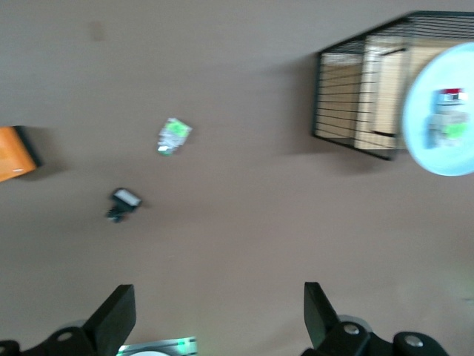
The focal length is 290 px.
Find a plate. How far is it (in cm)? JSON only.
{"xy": [452, 70], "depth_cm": 39.4}
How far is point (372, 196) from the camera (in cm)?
62.7
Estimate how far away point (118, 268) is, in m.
0.592
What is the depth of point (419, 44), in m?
0.383
